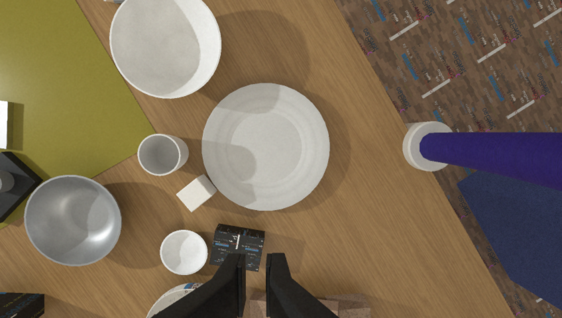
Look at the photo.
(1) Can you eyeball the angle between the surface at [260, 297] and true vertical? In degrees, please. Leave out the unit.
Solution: 1
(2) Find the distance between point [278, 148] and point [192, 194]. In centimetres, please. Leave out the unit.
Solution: 16.6
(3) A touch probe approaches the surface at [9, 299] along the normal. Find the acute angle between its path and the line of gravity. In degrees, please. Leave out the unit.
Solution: 90
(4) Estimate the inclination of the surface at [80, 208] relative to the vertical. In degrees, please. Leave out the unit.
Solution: 90
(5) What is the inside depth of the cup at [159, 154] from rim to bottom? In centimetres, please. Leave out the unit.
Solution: 5.3
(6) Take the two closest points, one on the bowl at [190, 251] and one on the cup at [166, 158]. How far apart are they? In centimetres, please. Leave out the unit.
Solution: 10.5
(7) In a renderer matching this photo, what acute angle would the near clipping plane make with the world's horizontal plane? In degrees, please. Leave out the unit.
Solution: 6
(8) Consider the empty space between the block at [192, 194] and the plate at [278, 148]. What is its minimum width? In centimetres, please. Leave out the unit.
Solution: 0.6
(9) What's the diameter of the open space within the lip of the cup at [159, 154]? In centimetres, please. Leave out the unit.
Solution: 6.1
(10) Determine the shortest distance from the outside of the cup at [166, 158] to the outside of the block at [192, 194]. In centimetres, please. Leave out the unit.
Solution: 3.1
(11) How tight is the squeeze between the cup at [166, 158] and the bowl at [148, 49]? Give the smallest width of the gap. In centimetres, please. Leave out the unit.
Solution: 5.4
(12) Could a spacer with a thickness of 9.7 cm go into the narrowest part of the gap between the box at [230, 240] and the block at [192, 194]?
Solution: No
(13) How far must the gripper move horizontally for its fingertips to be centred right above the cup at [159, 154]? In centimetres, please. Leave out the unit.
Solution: 16.9
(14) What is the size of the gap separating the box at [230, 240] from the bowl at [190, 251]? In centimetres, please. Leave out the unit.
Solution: 0.8
